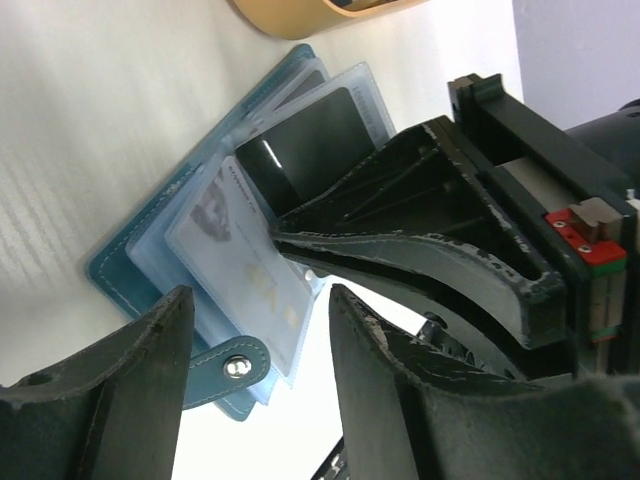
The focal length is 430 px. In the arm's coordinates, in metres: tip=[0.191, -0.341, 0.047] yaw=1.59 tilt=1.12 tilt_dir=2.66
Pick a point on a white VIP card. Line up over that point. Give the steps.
White VIP card: at (254, 282)
Where the gripper would land: (216, 291)
Gap right in the picture ≈ 0.022 m
Gap up in the picture ≈ 0.003 m
Picture right, in the arm's axes = (cos(yaw), sin(yaw)) = (cos(1.59), sin(1.59)) = (-0.019, 1.000)
Picture up, in the arm's axes = (-sin(yaw), cos(yaw)) = (-1.000, -0.019)
Move = gap right × picture right + gap up × picture up = 0.022 × (-0.019, 1.000) + 0.003 × (-1.000, -0.019) = (-0.003, 0.022) m
Target = tip + move = (0.191, -0.341) + (-0.003, 0.022) = (0.188, -0.319) m
Distance to move = √((-0.003)² + 0.022²) = 0.022 m
Lined up to begin with (within 0.02 m)? 0.022 ≥ 0.02, so no
